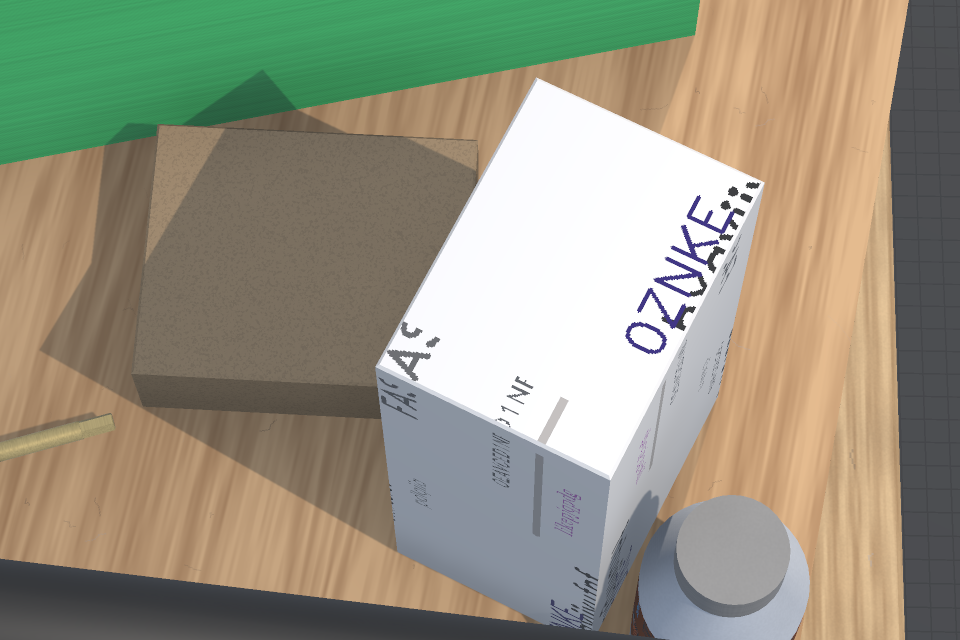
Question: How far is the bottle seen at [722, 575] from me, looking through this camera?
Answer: 75.5 centimeters

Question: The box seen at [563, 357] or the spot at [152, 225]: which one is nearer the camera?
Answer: The box seen at [563, 357]

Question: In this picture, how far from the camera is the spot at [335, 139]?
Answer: 87.4 centimeters

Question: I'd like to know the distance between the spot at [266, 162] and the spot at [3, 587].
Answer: 33.5 centimeters

